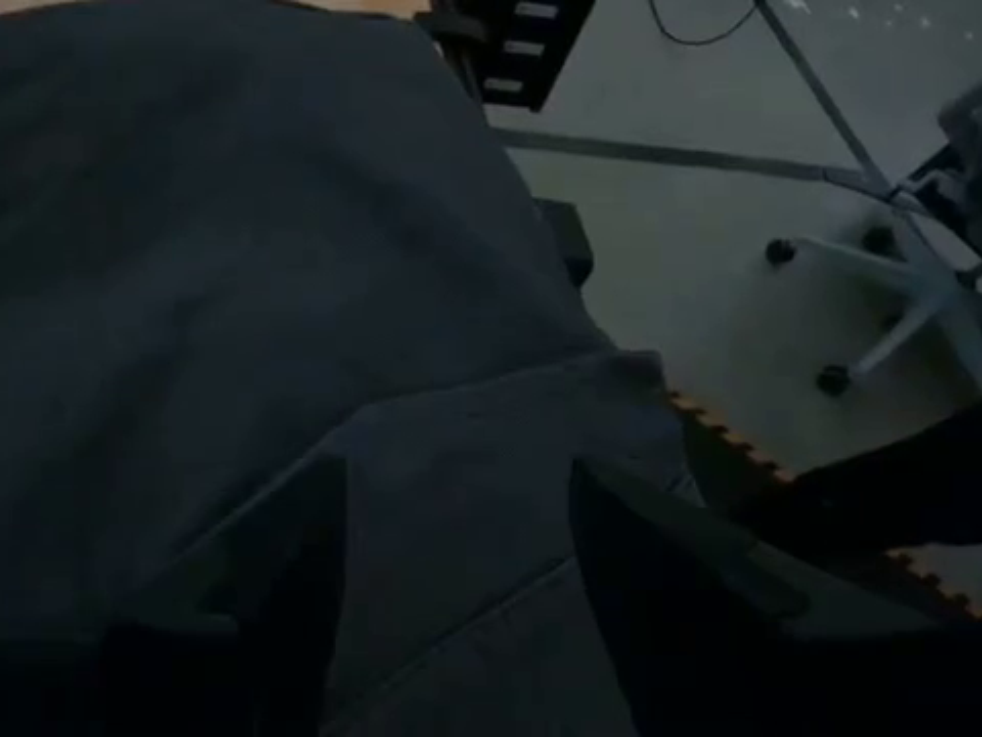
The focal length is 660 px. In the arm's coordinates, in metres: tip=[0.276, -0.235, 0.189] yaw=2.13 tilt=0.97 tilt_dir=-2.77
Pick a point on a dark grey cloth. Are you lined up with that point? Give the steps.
Dark grey cloth: at (451, 521)
Going straight down, the gripper lands at: (396, 575)
Error right in the image ≈ 0.013 m
Error up in the image ≈ 0.013 m
Image right, in the arm's axes = (cos(yaw), sin(yaw)) = (cos(2.13), sin(2.13)) = (-0.531, 0.848)
Image up, in the arm's axes = (-sin(yaw), cos(yaw)) = (-0.848, -0.531)
Move = error right × image right + error up × image up = 0.013 × (-0.531, 0.848) + 0.013 × (-0.848, -0.531) = (-0.018, 0.004) m
Goal = tip + move = (0.276, -0.235) + (-0.018, 0.004) = (0.258, -0.231) m
Length of the move = √((-0.018)² + 0.004²) = 0.018 m
Lined up (within 0.02 m)? 0.018 < 0.02, so yes
